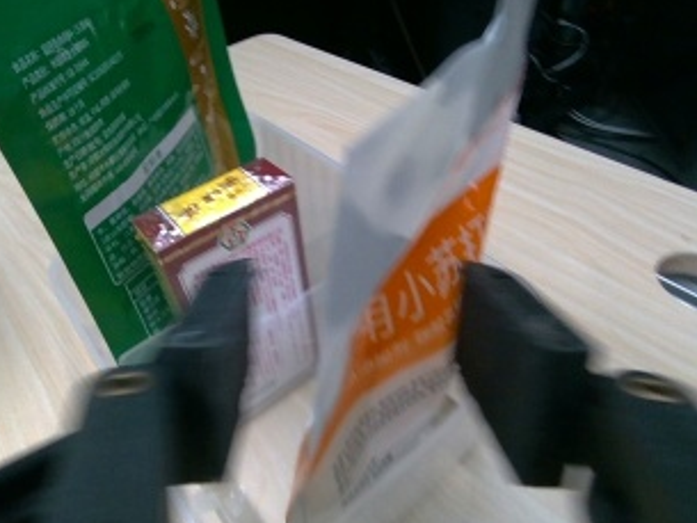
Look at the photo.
Question: Work out whether the point at <3, 218> or the point at <641, 12> is the more distant one.
A. the point at <641, 12> B. the point at <3, 218>
Answer: A

Question: From where the camera stands, is the point at <163, 314> or the point at <81, 181> closer?
A. the point at <81, 181> B. the point at <163, 314>
Answer: A

Question: Farther one, the point at <44, 58> or the point at <645, 113>?
A. the point at <645, 113> B. the point at <44, 58>
Answer: A

